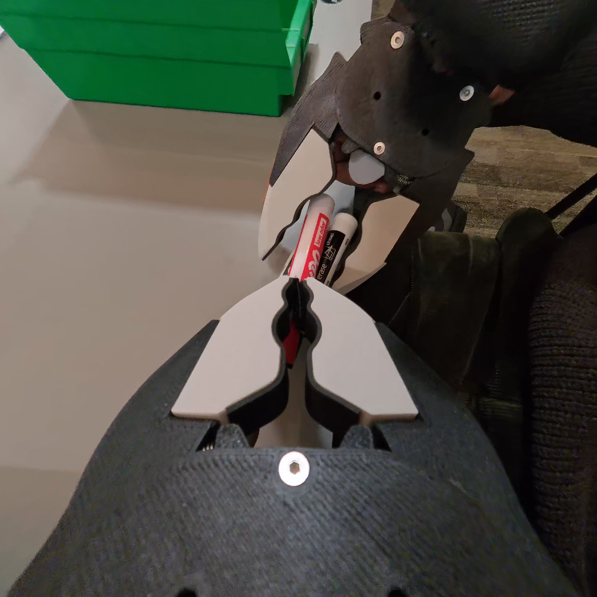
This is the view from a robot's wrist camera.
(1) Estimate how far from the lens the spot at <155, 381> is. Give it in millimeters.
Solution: Roughly 72 millimeters from the viewpoint.
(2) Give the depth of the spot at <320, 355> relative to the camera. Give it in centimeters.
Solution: That's 8.1 centimeters.
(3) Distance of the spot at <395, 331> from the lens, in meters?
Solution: It's 0.263 meters away.
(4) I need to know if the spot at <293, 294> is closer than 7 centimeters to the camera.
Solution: no
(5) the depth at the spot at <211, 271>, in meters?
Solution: It's about 0.218 meters away.
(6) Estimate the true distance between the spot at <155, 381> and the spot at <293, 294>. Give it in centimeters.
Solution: About 7.3 centimeters, straight-line.
